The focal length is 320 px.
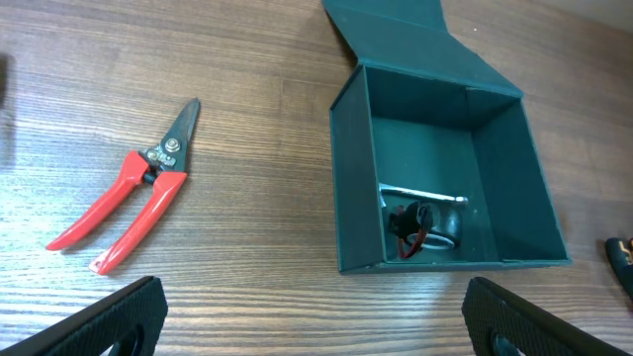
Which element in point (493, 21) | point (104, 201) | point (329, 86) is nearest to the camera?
point (104, 201)

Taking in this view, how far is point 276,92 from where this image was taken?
347 millimetres

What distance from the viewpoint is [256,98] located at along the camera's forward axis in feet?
1.105

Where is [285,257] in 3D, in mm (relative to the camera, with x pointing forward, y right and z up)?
(289, -28, -71)

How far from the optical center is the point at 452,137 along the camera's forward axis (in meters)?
0.403

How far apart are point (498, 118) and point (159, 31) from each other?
1.269 ft

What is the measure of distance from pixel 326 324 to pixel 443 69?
0.275 m

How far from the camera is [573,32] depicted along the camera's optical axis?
0.598 m

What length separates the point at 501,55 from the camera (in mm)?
501

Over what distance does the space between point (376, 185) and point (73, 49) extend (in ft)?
0.988

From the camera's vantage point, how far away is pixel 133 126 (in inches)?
11.29

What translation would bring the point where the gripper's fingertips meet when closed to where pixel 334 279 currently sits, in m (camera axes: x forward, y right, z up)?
(0.201, 0.017, -0.059)

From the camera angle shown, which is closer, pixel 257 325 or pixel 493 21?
pixel 257 325

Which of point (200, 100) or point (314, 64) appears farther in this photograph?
point (314, 64)

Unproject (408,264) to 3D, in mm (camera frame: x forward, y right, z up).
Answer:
(241, 69, -64)

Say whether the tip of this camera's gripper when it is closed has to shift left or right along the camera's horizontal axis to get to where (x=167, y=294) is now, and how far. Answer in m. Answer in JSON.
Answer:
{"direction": "left", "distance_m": 0.116}

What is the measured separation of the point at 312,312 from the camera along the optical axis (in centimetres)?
28.0

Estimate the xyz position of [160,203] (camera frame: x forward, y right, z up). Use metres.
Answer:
(0.259, -0.126, -0.020)

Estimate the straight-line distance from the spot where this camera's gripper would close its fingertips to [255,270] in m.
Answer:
0.195

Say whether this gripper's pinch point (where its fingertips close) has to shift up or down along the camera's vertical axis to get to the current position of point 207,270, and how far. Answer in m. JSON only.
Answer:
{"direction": "down", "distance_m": 0.042}

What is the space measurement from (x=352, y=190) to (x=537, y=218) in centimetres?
19.4

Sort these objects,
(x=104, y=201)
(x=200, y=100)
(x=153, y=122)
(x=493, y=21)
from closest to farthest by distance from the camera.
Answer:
1. (x=104, y=201)
2. (x=153, y=122)
3. (x=200, y=100)
4. (x=493, y=21)

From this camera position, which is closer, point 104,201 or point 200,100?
point 104,201

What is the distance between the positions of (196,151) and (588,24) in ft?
2.558

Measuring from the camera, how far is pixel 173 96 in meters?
0.309

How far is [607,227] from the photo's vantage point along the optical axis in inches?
17.32

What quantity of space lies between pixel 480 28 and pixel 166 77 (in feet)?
1.554
